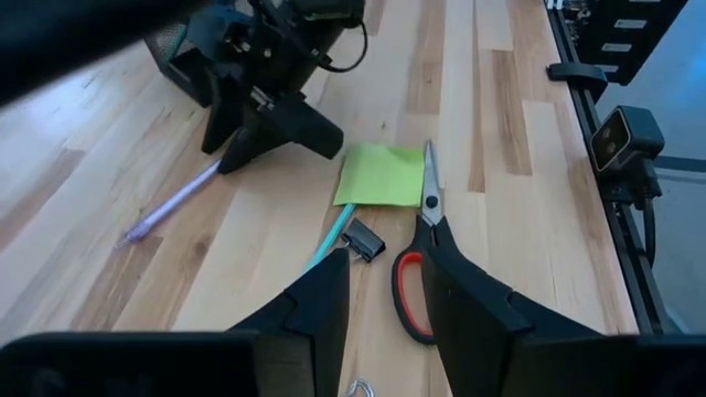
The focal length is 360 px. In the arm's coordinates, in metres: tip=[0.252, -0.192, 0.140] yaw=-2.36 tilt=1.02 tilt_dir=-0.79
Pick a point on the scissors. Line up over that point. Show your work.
Scissors: at (432, 231)
Spot straight below the gripper: (369, 378)
Gap right in the picture ≈ 0.053 m
Gap up in the picture ≈ 0.109 m
Picture right, in the arm's axes = (cos(yaw), sin(yaw)) = (cos(-2.36), sin(-2.36)) = (-0.710, -0.704)
Picture up, in the arm's axes = (-sin(yaw), cos(yaw)) = (0.704, -0.710)
Move = gap right × picture right + gap up × picture up = 0.053 × (-0.710, -0.704) + 0.109 × (0.704, -0.710) = (0.039, -0.115) m
New position = tip + move = (0.252, -0.192) + (0.039, -0.115) = (0.291, -0.307) m
Distance to move = √(0.039² + (-0.115)²) = 0.121 m
Lined up before moving (within 0.02 m)? 0.121 ≥ 0.02, so no
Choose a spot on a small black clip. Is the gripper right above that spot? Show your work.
Small black clip: at (364, 242)
Spot straight below the gripper: (369, 378)
Gap right in the picture ≈ -0.002 m
Gap up in the picture ≈ 0.097 m
Picture right, in the arm's axes = (cos(yaw), sin(yaw)) = (cos(-2.36), sin(-2.36)) = (-0.710, -0.704)
Picture up, in the arm's axes = (-sin(yaw), cos(yaw)) = (0.704, -0.710)
Move = gap right × picture right + gap up × picture up = -0.002 × (-0.710, -0.704) + 0.097 × (0.704, -0.710) = (0.070, -0.067) m
New position = tip + move = (0.252, -0.192) + (0.070, -0.067) = (0.322, -0.259) m
Distance to move = √(0.070² + (-0.067)²) = 0.097 m
Lined up (within 0.02 m)? 0.097 ≥ 0.02, so no
